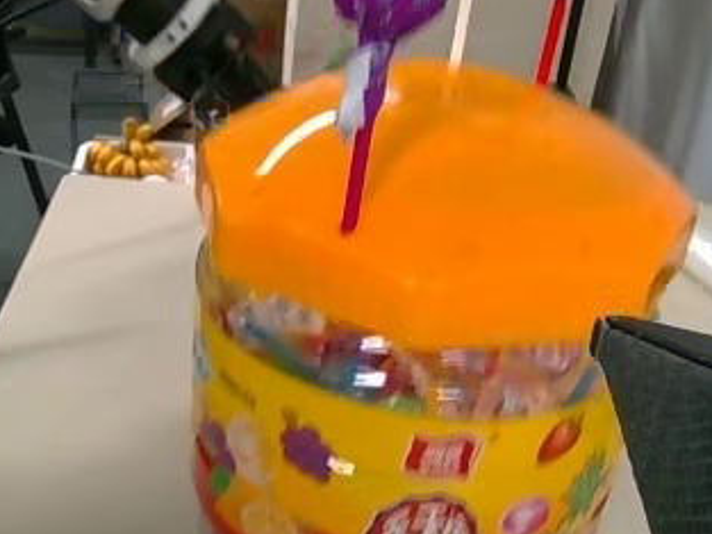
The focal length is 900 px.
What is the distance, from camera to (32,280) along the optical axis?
1.872ft

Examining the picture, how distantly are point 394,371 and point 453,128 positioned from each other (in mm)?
70

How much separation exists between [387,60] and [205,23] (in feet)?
0.96

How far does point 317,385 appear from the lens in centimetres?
24.8

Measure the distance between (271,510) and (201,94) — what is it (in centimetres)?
28.7

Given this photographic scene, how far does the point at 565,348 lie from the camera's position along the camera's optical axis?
0.24 metres

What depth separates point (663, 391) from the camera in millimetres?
94

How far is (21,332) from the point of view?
51.1cm

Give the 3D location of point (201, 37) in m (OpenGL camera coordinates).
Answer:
(-0.084, 0.123, -0.476)

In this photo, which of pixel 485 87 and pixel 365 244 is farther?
pixel 485 87

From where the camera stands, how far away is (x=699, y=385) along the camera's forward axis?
0.09 m

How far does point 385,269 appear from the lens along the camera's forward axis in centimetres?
22.7

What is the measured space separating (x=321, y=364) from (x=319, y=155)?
0.06 metres

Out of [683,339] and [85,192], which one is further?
[85,192]

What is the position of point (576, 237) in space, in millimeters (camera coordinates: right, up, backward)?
(55, 7, -234)

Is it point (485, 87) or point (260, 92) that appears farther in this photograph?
point (260, 92)

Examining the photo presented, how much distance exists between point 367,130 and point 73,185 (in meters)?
0.55

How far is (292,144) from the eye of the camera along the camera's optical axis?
0.840ft

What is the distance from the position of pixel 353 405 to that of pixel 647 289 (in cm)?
8.2

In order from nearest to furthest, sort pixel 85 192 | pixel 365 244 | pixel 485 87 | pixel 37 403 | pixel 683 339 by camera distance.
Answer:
pixel 683 339
pixel 365 244
pixel 485 87
pixel 37 403
pixel 85 192

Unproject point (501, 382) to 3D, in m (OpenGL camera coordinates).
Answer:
(0.037, -0.030, -0.239)

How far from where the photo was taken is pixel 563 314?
9.19 inches

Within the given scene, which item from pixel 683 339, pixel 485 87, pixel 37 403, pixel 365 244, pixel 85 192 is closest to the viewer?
pixel 683 339
